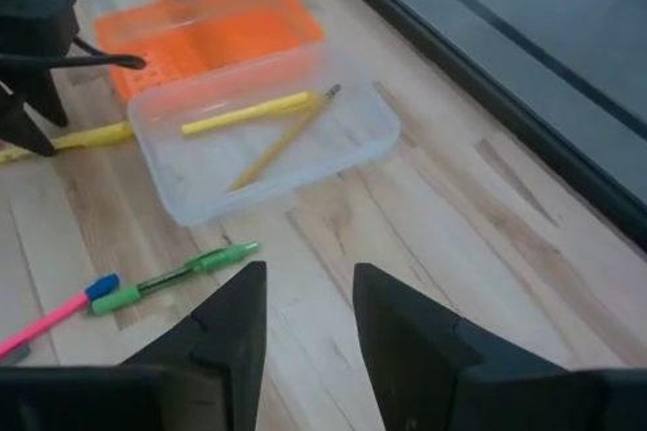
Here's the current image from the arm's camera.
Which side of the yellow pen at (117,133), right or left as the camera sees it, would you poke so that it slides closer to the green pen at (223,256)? Left
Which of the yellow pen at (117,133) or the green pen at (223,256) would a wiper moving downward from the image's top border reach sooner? The yellow pen
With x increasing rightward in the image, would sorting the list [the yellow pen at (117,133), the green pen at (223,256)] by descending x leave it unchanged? No
